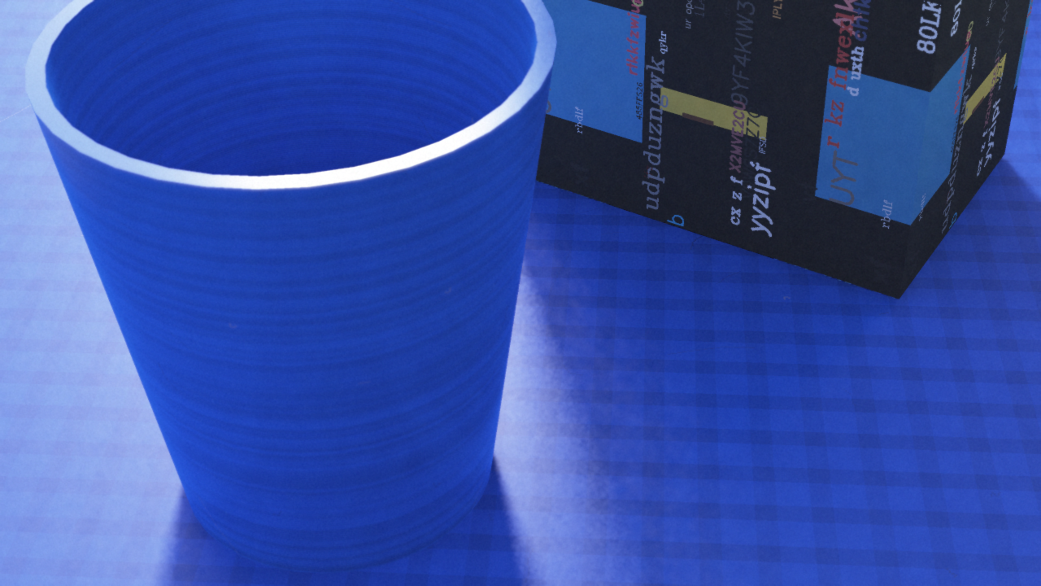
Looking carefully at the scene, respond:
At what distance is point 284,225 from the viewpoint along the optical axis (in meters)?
0.23

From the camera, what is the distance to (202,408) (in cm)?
26.8

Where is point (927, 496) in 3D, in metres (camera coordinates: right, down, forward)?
(0.074, 0.037, 0.306)

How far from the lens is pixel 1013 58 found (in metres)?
0.37

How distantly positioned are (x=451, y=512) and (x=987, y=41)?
15.1 centimetres

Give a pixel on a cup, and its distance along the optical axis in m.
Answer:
[314,286], 0.243 m

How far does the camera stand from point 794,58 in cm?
33.4

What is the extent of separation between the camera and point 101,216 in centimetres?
24.7

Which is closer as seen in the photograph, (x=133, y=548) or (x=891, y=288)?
(x=133, y=548)

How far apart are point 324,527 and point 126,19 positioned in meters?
0.09

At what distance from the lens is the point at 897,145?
1.090ft

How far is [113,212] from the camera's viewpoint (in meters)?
0.24

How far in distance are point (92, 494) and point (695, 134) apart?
0.14m

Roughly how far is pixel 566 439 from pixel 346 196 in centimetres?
10.2

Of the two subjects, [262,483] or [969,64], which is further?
[969,64]

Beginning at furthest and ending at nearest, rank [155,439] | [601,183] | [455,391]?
[601,183] → [155,439] → [455,391]

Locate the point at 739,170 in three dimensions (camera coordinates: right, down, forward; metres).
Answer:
(0.047, -0.026, 0.357)

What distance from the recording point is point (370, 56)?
0.993 feet
